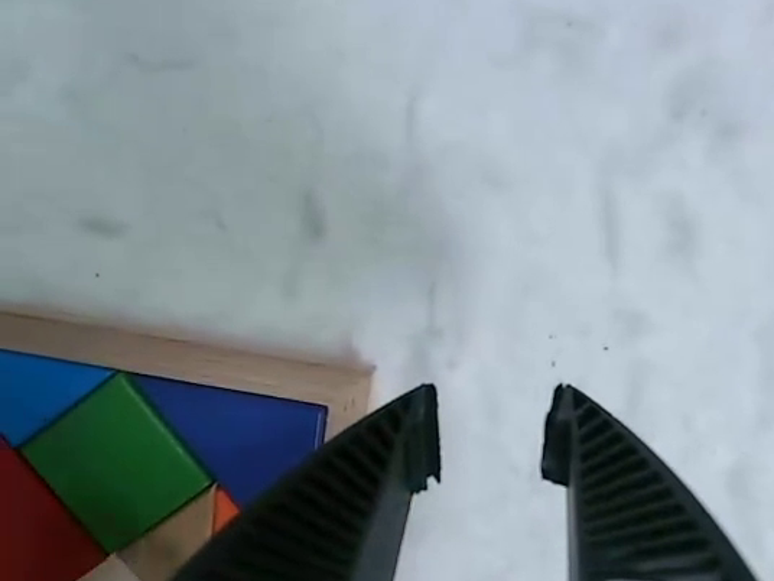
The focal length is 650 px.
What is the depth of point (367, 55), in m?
0.158
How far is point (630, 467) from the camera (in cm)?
10.8
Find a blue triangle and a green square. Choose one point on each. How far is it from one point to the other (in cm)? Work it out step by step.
Blue triangle: pixel (249, 437), depth ≈ 16.5 cm
Green square: pixel (110, 458), depth ≈ 16.4 cm
Gap across the image ≈ 3.5 cm
Depth gap = 16.5 - 16.4 = 0.1 cm
Total distance = √(gap across the image² + depth gap²) = √(3.5² + 0.1²) = 3.5 cm
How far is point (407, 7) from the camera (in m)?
0.156
